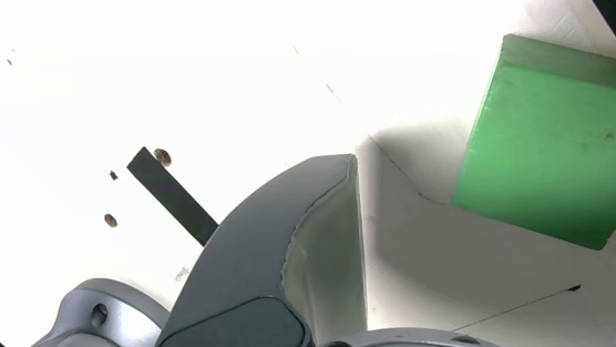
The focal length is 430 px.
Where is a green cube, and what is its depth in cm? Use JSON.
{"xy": [578, 143], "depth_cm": 9.9}
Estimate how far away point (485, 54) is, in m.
0.134
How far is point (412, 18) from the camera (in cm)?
13.6
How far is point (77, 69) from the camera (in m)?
0.191
